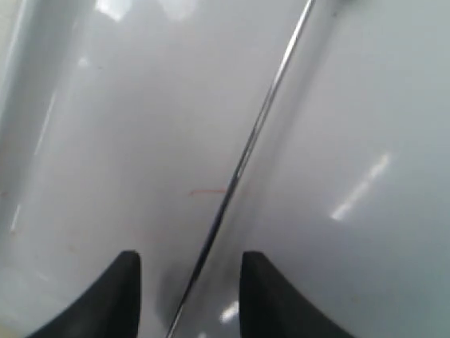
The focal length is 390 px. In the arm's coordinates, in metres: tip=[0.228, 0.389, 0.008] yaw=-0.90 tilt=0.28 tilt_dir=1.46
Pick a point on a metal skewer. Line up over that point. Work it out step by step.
Metal skewer: at (298, 31)
Going straight down, the gripper lands at: (198, 266)
Gap right in the picture ≈ 0.028 m
Gap up in the picture ≈ 0.074 m
Picture right, in the arm's axes = (cos(yaw), sin(yaw)) = (cos(-0.90), sin(-0.90)) = (0.622, -0.783)
Picture up, in the arm's axes = (-sin(yaw), cos(yaw)) = (0.783, 0.622)
Move = gap right · picture right + gap up · picture up = 0.028 · (0.622, -0.783) + 0.074 · (0.783, 0.622) = (0.075, 0.024) m
New position = tip + move = (0.228, 0.389) + (0.075, 0.024) = (0.303, 0.413) m
Distance to move = √(0.075² + 0.024²) = 0.079 m
Lined up before the move (within 0.02 m)? 0.079 ≥ 0.02, so no
